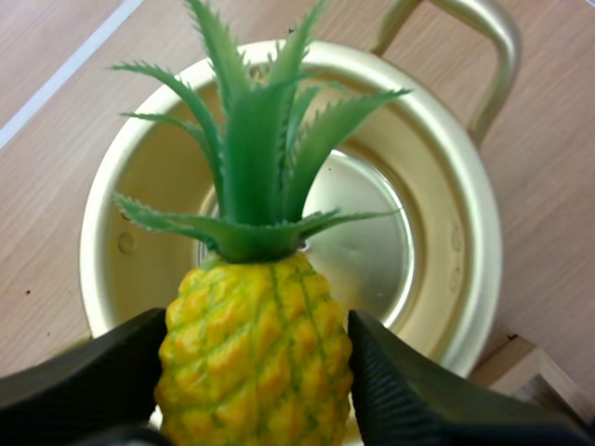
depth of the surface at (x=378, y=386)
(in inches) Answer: Looks like 3.4 inches.
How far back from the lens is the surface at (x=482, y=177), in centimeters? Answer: Looks like 11.8 centimeters.
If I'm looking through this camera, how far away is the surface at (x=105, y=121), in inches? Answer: It's about 9.7 inches away.
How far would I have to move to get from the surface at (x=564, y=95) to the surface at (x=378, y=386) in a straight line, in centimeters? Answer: 19.0 centimeters or so.
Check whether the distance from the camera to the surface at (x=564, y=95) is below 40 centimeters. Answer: yep
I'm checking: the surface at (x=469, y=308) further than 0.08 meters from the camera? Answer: yep
